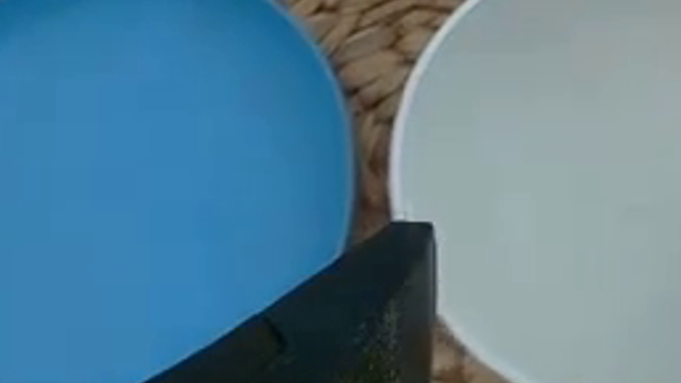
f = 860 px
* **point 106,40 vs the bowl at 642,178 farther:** point 106,40
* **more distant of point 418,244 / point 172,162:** point 172,162
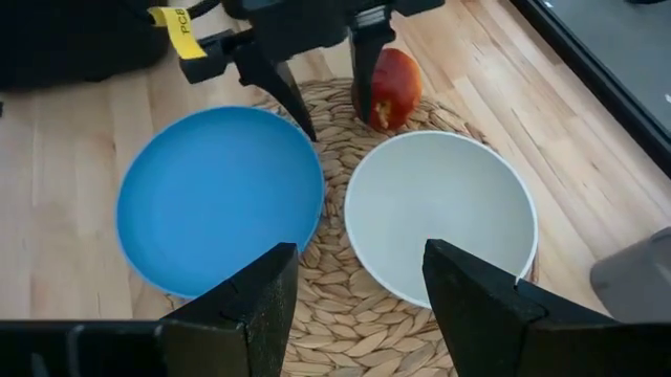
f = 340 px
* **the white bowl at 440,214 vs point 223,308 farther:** the white bowl at 440,214
